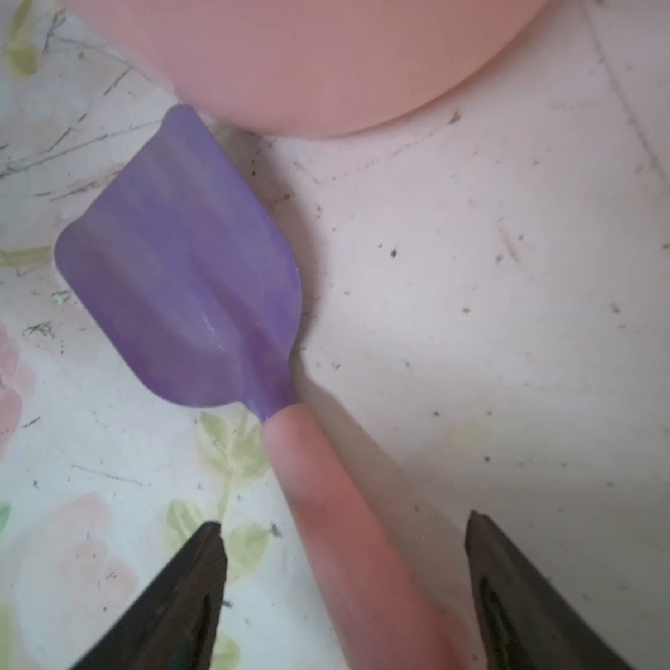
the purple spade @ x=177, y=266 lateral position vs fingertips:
Left: 5.9 cm.
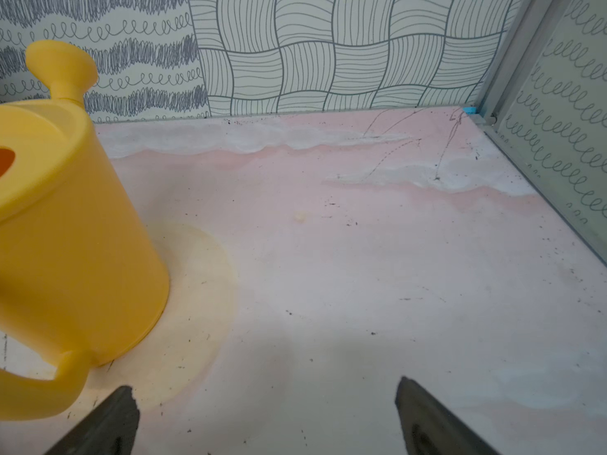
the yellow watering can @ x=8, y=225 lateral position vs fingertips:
Left: 9.4 cm.
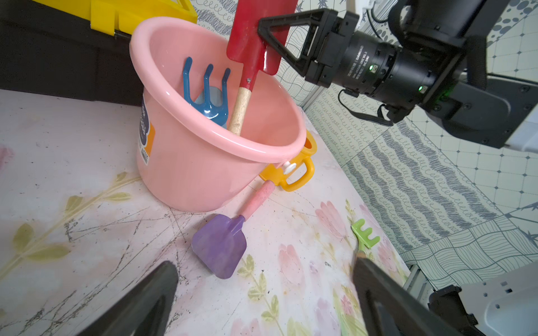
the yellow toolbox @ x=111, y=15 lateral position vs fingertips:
Left: 18.2 cm.
